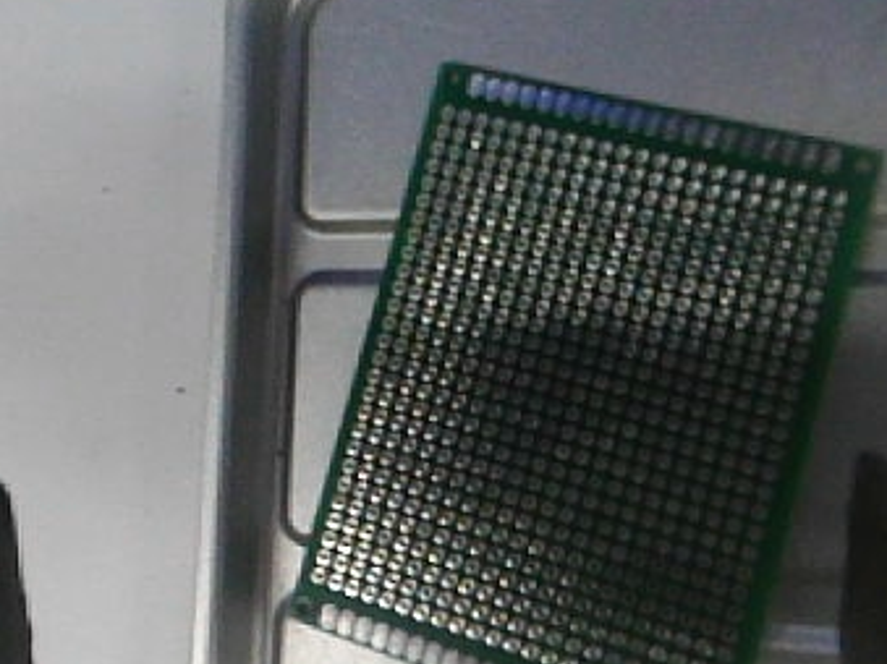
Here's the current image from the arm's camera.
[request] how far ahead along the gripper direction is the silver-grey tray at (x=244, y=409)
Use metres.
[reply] Roughly 0.064 m ahead of the tips.
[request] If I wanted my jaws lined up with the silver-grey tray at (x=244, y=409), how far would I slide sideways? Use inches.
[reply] Estimate: 1.1 in left.
